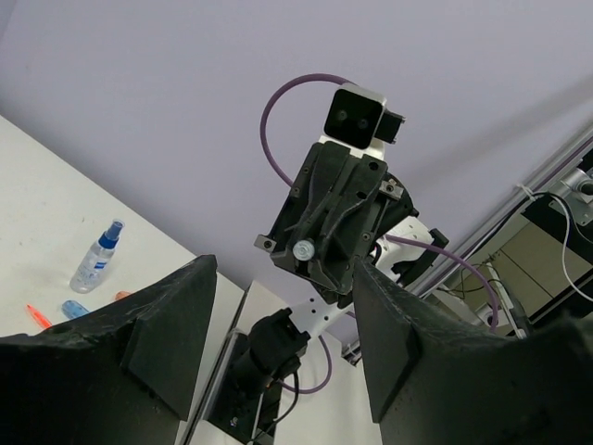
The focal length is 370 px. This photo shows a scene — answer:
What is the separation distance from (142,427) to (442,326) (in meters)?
0.071

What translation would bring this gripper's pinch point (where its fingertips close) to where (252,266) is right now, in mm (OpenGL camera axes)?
(-96, -78, -699)

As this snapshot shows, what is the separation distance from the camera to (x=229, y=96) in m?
0.720

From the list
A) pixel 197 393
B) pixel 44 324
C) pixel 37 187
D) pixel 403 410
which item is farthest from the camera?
pixel 37 187

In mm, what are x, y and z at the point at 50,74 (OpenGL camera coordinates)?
(-500, 307, -731)

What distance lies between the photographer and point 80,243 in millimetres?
608

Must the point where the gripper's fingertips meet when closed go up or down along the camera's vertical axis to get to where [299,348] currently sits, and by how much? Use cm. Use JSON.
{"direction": "down", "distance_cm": 16.1}

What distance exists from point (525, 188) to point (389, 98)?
12.95 inches

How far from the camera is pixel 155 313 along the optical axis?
88 millimetres

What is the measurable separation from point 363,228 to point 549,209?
666 mm

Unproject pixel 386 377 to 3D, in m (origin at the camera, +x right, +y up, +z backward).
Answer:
(0.022, -0.037, -0.088)

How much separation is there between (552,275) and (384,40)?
2831 mm

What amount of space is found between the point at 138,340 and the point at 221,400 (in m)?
0.521

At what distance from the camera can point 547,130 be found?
69.0 cm

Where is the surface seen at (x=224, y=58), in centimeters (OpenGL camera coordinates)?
(-13.8, 32.1, -69.6)

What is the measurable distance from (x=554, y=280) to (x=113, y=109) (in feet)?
10.188

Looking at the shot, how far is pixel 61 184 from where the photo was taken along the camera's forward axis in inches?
27.21

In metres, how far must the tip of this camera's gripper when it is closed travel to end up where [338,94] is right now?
0.190

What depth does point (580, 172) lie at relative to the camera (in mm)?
688

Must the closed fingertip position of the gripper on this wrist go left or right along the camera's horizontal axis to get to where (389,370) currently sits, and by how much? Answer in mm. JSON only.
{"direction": "right", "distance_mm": 28}

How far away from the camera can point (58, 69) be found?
72.6cm

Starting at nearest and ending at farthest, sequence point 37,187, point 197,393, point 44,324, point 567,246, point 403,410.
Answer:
point 403,410, point 44,324, point 197,393, point 37,187, point 567,246

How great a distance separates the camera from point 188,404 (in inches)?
4.55

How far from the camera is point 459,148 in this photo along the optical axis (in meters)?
0.716

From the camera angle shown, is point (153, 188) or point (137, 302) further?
point (153, 188)

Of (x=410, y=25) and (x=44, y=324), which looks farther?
(x=410, y=25)
